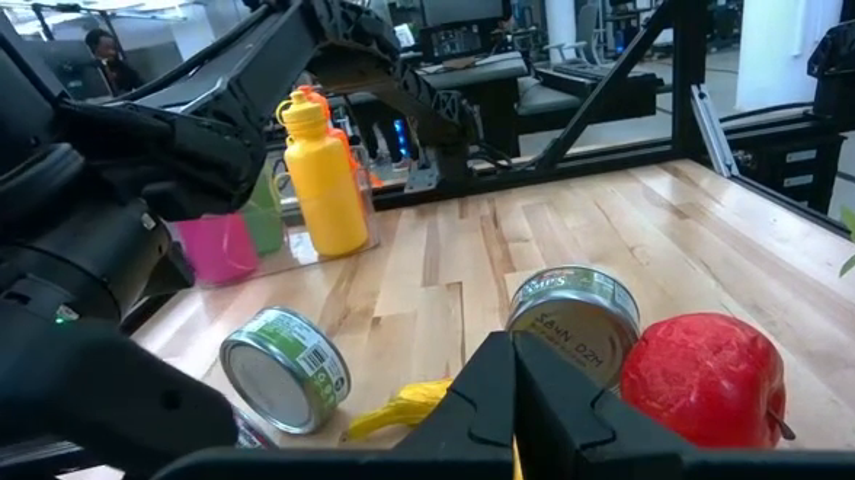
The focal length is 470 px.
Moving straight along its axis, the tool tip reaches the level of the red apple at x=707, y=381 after 8.8 cm.
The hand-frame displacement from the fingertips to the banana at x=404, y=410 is 5.1 cm to the left, 13.1 cm down and 15.1 cm forward.
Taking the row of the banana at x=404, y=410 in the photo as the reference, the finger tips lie above it.
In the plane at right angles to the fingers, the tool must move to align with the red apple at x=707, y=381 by 9.9 cm to the right and 6.8 cm down.
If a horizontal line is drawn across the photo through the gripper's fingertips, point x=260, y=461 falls below it.
